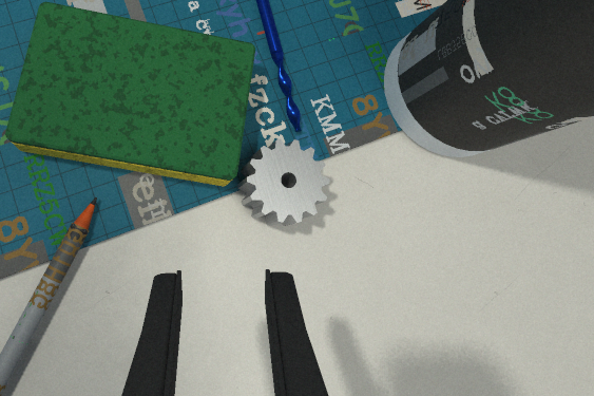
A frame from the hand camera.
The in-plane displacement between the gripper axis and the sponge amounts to 36 mm to the left and 8 mm up.
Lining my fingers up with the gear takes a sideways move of 30 mm to the right.
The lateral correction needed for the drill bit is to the right.
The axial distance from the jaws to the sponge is 103 mm.
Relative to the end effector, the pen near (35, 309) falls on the left.
